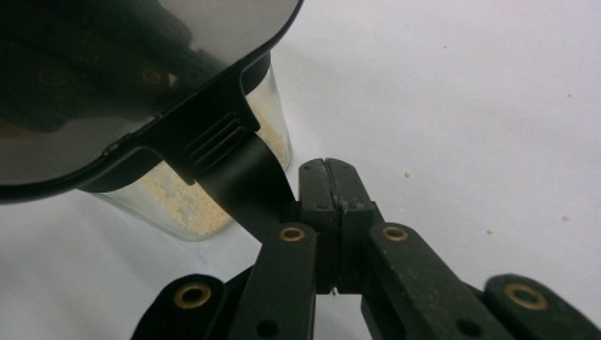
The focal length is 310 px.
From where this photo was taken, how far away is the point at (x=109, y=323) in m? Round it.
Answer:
around 0.13 m
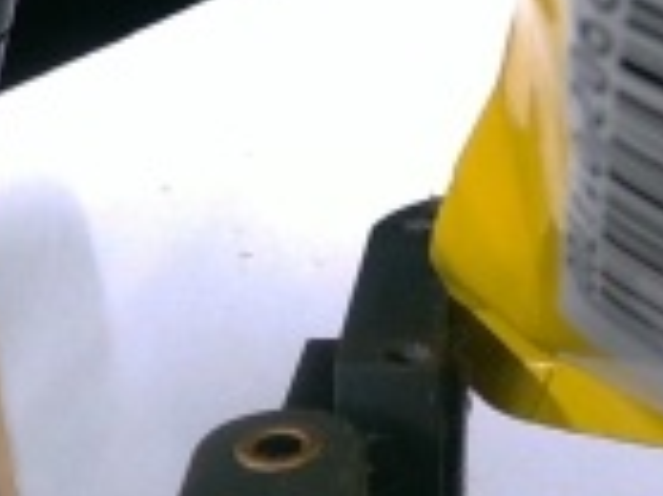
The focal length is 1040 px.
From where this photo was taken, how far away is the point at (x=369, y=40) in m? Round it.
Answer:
around 0.33 m
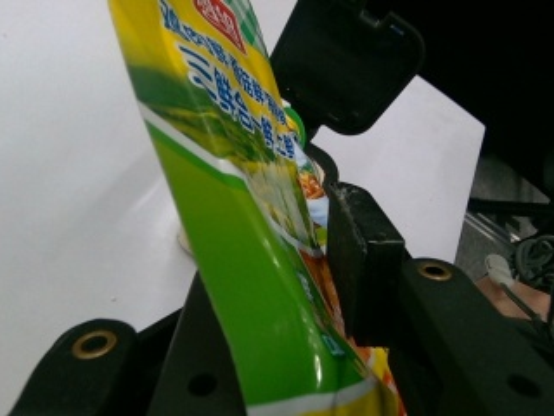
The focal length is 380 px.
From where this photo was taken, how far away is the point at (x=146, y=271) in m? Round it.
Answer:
around 0.25 m
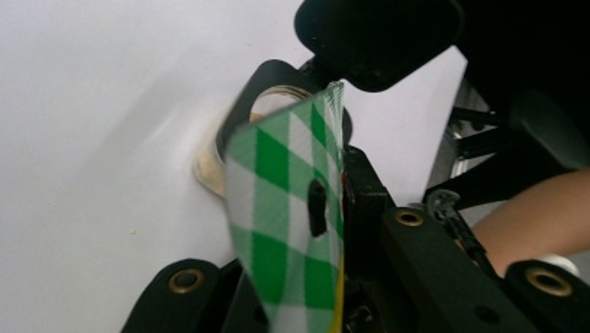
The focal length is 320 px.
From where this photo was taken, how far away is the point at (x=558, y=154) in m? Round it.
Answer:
around 0.37 m
